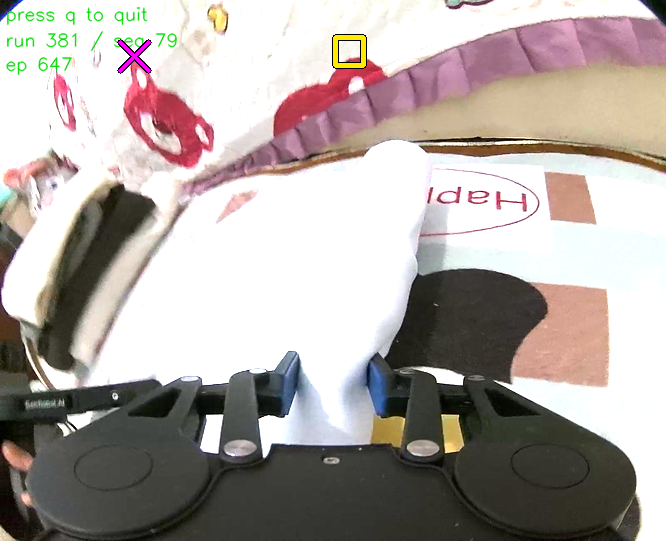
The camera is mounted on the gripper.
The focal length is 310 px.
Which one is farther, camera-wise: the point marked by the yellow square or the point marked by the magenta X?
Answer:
The point marked by the magenta X.
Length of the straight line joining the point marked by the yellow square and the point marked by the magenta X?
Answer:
Approx. 37.2 cm.
